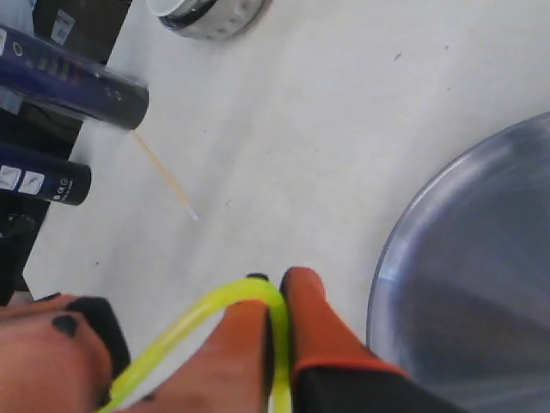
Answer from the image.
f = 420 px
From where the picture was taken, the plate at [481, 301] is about 25.5 cm away.
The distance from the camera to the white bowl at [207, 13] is 43.8 cm.
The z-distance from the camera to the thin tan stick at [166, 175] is 53.1 cm.
